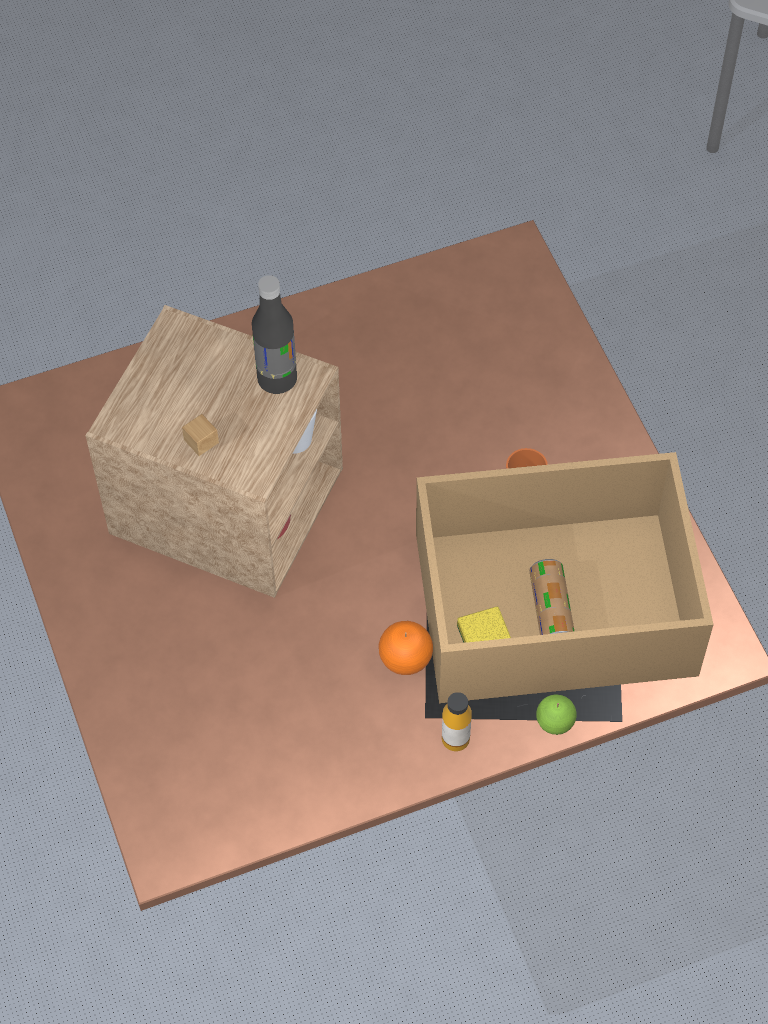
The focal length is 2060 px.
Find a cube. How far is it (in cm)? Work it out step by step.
Position in the image: (200, 434)
Edge pixels: (191, 421), (209, 448)
Span in the image = √((209 − 191)² + (448 − 421)²) = 32 px
Actual span ≈ 4.8 cm
Distance = focal length × actual span / span in the image = 2060 × 4.8 / 32 = 309.0 cm
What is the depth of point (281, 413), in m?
3.058
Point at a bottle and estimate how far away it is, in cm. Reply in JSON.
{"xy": [456, 722], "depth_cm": 300.8}
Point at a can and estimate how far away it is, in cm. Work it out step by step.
Position in the image: (551, 597)
Edge pixels: (534, 599), (567, 594)
Span in the image = √((567 − 534)² + (599 − 594)²) = 33 px
Actual span ≈ 5.2 cm
Distance = focal length × actual span / span in the image = 2060 × 5.2 / 33 = 324.6 cm
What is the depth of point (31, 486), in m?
3.333
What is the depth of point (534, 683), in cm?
310.6
